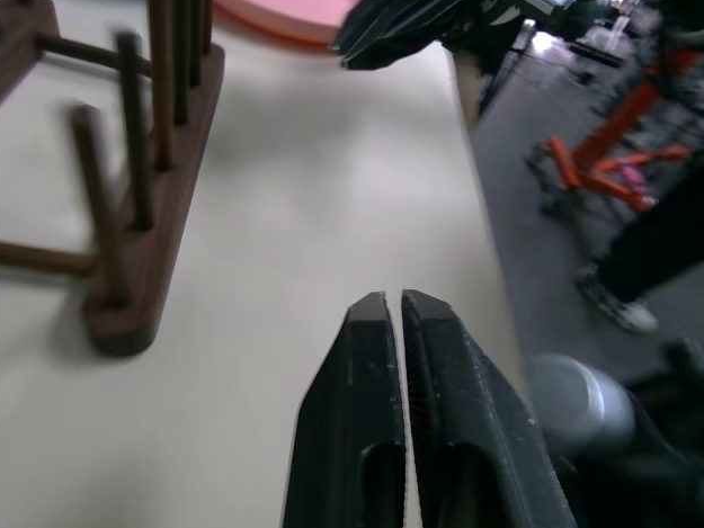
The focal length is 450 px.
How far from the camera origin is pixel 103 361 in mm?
150

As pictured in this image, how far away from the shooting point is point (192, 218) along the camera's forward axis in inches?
7.95

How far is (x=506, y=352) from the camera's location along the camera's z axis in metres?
0.213

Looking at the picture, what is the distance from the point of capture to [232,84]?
0.281 m

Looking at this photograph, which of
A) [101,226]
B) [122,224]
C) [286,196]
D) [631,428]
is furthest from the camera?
[631,428]

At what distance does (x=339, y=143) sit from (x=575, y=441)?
289mm

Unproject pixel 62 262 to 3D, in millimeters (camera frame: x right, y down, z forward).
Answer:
(-108, 0, 165)

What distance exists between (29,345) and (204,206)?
0.091m

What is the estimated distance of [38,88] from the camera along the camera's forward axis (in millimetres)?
224

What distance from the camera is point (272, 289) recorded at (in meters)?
0.191

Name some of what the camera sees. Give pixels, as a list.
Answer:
- orange stand (605,164)

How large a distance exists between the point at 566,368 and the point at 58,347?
1.210ft

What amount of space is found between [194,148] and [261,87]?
0.332 feet

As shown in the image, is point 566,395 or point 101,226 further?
point 566,395

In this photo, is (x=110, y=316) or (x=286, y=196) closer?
(x=110, y=316)

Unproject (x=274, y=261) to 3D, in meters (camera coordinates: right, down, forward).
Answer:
(-0.035, -0.001, 0.202)

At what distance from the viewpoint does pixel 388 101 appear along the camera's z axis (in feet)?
1.083

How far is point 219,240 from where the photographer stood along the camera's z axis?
19.9cm
